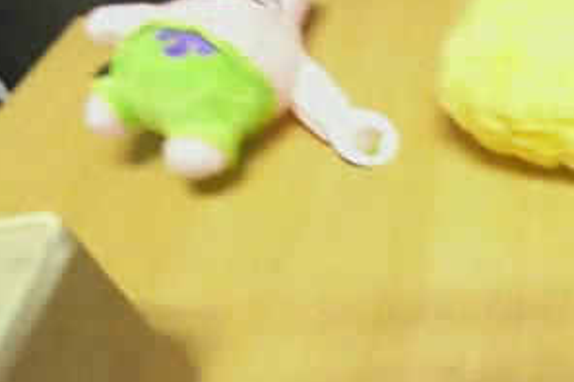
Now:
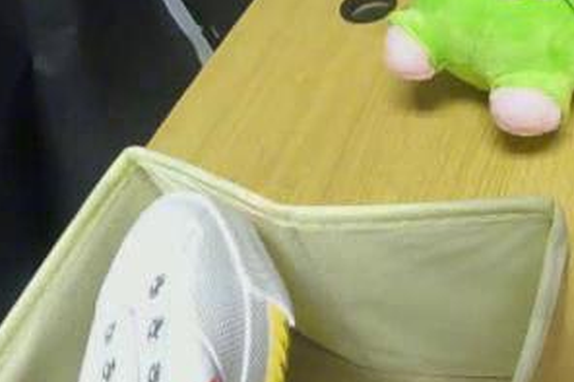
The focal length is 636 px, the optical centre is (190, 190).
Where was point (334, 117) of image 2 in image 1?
[64, 175]
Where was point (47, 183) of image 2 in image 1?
out of view
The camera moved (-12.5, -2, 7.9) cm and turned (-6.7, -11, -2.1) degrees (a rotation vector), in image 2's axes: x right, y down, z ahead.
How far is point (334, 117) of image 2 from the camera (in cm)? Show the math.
In image 1: (64, 175)
Lens distortion: too large to triangulate
Depth ≈ 52.1 cm
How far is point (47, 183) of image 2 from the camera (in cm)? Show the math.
In image 1: out of view, so can't triangulate
Depth ≈ 100.7 cm
